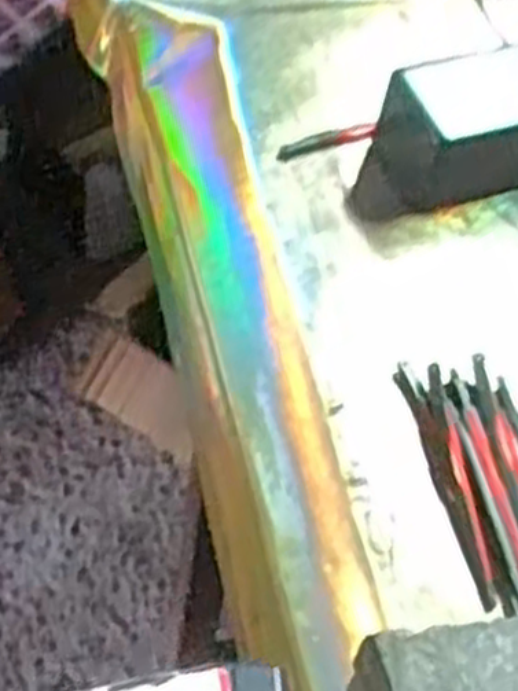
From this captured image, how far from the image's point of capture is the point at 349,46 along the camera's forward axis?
58.8 centimetres

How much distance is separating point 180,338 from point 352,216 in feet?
0.331

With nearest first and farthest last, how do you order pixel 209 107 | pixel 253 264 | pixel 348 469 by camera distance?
pixel 348 469 < pixel 253 264 < pixel 209 107

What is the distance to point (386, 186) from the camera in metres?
0.508

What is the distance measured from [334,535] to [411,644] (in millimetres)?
86

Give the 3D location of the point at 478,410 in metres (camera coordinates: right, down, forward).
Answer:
(0.090, 0.027, 0.446)

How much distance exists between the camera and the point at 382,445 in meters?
0.443

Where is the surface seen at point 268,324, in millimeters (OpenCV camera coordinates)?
(4, -9, 475)

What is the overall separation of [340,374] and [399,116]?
13.3cm

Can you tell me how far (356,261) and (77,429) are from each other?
1.949 ft

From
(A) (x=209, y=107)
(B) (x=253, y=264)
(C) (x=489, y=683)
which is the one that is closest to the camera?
(C) (x=489, y=683)

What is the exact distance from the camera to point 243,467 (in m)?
0.450

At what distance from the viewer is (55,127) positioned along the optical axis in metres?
1.028

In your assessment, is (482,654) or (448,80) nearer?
(482,654)

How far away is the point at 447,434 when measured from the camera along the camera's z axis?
0.440m

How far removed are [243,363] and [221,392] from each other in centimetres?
1.6

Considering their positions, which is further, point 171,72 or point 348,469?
point 171,72

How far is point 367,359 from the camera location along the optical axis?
46.6cm

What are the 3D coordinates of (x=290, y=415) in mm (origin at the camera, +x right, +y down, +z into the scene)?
(13, 30, 452)

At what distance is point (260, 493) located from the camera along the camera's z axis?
1.447 feet

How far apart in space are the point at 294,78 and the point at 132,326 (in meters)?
0.404

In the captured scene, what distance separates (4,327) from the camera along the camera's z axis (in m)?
1.011

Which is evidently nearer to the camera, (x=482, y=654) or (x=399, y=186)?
(x=482, y=654)
